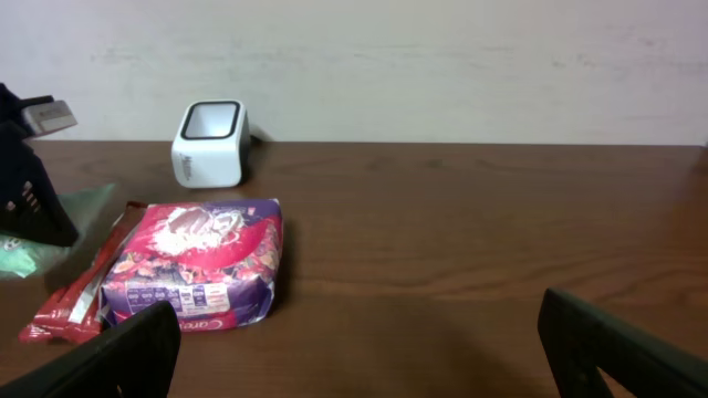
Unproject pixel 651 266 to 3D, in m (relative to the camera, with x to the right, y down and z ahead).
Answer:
(0.289, 0.067, 0.342)

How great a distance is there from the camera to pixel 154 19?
522 millimetres

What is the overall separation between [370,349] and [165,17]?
53.7 cm

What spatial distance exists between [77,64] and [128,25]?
116 millimetres

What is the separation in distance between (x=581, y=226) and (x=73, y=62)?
0.755 meters

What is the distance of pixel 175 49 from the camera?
542 millimetres

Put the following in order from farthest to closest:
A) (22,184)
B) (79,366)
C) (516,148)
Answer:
1. (516,148)
2. (22,184)
3. (79,366)

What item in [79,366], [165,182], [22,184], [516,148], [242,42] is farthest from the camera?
[516,148]

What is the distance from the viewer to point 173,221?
1.020 feet

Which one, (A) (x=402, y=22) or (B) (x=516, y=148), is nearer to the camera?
(A) (x=402, y=22)

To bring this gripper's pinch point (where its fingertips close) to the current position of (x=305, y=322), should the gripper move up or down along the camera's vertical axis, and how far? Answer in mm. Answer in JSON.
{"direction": "down", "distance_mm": 68}

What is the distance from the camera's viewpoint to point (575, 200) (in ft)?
1.459

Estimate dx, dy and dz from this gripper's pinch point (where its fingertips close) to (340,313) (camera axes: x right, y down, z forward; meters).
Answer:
(-0.009, 0.063, 0.206)

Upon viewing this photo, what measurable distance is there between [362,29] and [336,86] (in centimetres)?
9.1

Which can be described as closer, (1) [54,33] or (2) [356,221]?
(2) [356,221]

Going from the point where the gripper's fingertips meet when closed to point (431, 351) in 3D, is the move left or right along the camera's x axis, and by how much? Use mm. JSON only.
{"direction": "right", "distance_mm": 61}

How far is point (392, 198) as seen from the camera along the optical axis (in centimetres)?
45.5

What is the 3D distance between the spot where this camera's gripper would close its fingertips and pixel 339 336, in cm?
20.2

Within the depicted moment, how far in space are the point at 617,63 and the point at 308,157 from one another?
0.484 metres

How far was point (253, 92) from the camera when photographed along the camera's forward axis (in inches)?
22.48

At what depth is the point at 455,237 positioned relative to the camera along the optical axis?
38.7cm

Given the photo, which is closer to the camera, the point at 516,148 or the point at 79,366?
the point at 79,366

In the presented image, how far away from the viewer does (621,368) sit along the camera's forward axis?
2.64 inches

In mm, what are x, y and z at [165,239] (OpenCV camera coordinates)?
(-152, 34, 294)

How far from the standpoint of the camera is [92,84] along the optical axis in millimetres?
577

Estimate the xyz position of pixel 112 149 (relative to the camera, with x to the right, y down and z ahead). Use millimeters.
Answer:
(-398, -80, 594)

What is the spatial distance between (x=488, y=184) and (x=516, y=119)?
164mm
